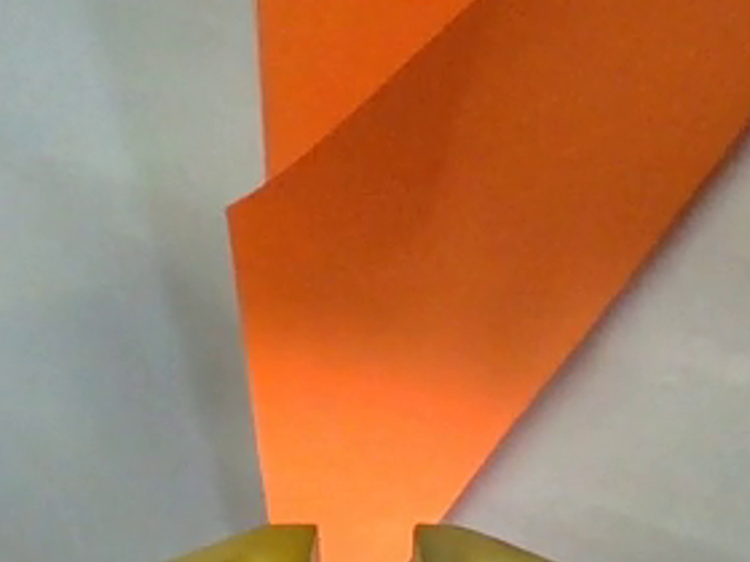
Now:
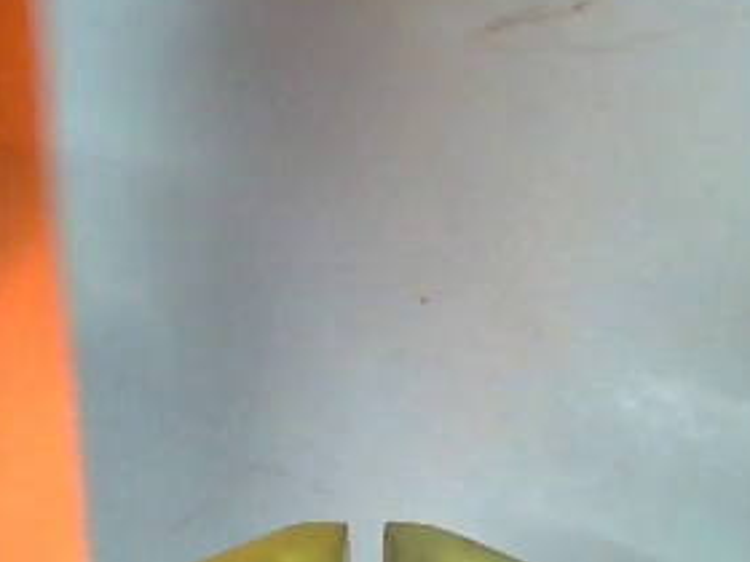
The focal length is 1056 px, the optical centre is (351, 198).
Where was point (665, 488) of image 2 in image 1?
[718, 491]
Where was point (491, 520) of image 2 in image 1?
[549, 515]
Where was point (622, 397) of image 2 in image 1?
[678, 407]
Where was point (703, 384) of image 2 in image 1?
out of view
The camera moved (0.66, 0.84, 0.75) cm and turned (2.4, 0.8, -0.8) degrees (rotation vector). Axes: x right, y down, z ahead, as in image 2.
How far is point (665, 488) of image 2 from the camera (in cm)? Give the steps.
Match in image 1: (718, 491)
Lens distortion: small
Corrected for the turn = (718, 491) rotated by (-2.4, -0.8, 0.8) degrees = (702, 543)
Shift in y = 543 - 488 = 55 px
Pixels from centre = 543 - 198 = 345 px
Depth = (focal length * move down - pixels from centre * move ahead) / shift = (1056 * 0.84 - 345 * 0.75) / 55 = (887.04 - 258.75) / 55 = 628.29 / 55 = 11.4 cm
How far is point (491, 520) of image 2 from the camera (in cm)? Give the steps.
Match in image 1: (549, 515)
Lens distortion: small
Corrected for the turn = (549, 515) rotated by (-2.4, -0.8, 0.8) degrees = (532, 566)
Shift in y = 566 - 520 = 46 px
Pixels from centre = 566 - 198 = 368 px
Depth = (focal length * move down - pixels from centre * move ahead) / shift = (1056 * 0.84 - 368 * 0.75) / 46 = (887.04 - 276) / 46 = 611.04 / 46 = 13.3 cm
